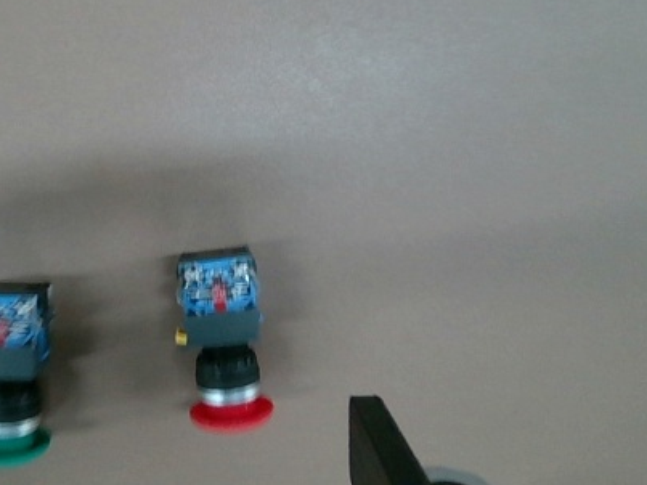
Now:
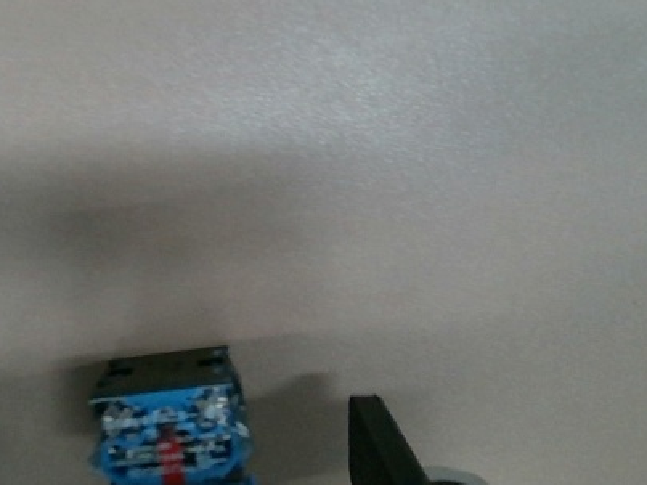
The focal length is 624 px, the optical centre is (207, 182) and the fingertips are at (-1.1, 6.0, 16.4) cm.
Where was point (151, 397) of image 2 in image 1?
[209, 263]
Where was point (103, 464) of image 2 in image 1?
[185, 298]
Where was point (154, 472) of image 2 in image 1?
[211, 302]
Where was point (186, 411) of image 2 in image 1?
[227, 271]
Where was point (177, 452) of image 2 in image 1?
[222, 292]
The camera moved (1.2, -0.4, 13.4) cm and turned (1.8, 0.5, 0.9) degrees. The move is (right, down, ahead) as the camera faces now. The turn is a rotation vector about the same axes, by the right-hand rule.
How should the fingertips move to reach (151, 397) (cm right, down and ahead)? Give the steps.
Match in image 1: (209, 263)
Lens distortion: small
Corrected for the turn = (209, 263) rotated by (-1.8, -0.5, -0.9) degrees = (205, 283)
Shift in y = 283 − 397 = -114 px
Pixels from centre = 283 − 182 = 101 px
Depth = (focal length × move down − pixels from centre × move ahead) ÷ shift = (624 × (-0.4) − 101 × 13.4) ÷ (-114) = (-249.6 − 1353.4) ÷ (-114) = -1603 ÷ (-114) = 14.1 cm
Right of the camera = (x − centre x) × depth ÷ focal length = (151 − 207) × 14.1 ÷ 624 = -1.3 cm
Down from the camera = (y − centre y) × depth ÷ focal length = (397 − 182) × 14.1 ÷ 624 = 4.9 cm
From the fingertips = (right, down, depth) − fingertips = (-1.3, 4.9, 14.1) − (-1.1, 6.0, 16.4) = (-0.2, -1.1, -2.3) cm
Would the fingertips close on that exact spot? maybe
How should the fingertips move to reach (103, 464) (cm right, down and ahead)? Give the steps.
Match in image 1: (185, 298)
Lens distortion: small
Corrected for the turn = (185, 298) rotated by (-1.8, -0.5, -0.9) degrees = (181, 319)
Shift in y = 319 − 464 = -145 px
Pixels from centre = 319 − 182 = 137 px
Depth = (focal length × move down − pixels from centre × move ahead) ÷ shift = (624 × (-0.4) − 137 × 13.4) ÷ (-145) = (-249.6 − 1835.8) ÷ (-145) = -2085.4 ÷ (-145) = 14.4 cm
Right of the camera = (x − centre x) × depth ÷ focal length = (103 − 207) × 14.4 ÷ 624 = -2.4 cm
Down from the camera = (y − centre y) × depth ÷ focal length = (464 − 182) × 14.4 ÷ 624 = 6.5 cm
From the fingertips = (right, down, depth) − fingertips = (-2.4, 6.5, 14.4) − (-1.1, 6.0, 16.4) = (-1.3, 0.5, -2.0) cm
Would the fingertips close on that exact spot? yes
